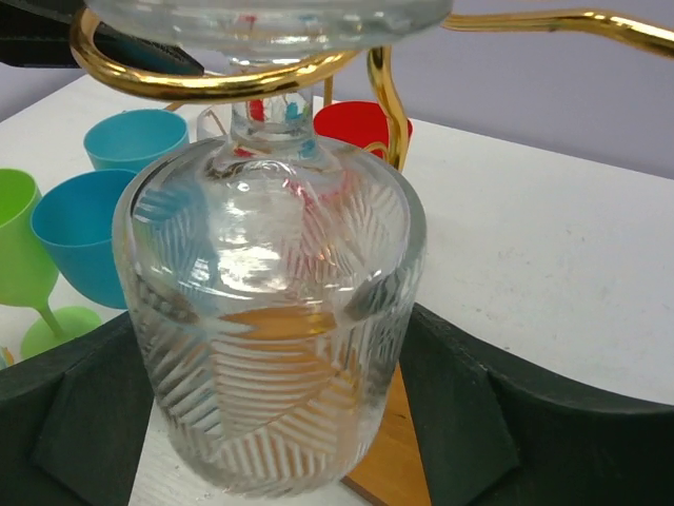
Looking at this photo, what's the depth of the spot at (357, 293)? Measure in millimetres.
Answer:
approximately 94 millimetres
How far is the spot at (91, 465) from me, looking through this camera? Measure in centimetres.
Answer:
approximately 8.8 centimetres
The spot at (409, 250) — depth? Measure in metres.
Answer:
approximately 0.101 metres
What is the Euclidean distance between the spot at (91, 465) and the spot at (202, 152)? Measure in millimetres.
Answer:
approximately 70 millimetres
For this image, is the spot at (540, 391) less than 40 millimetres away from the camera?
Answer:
no
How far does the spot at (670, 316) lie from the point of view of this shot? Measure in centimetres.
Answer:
approximately 47.3 centimetres
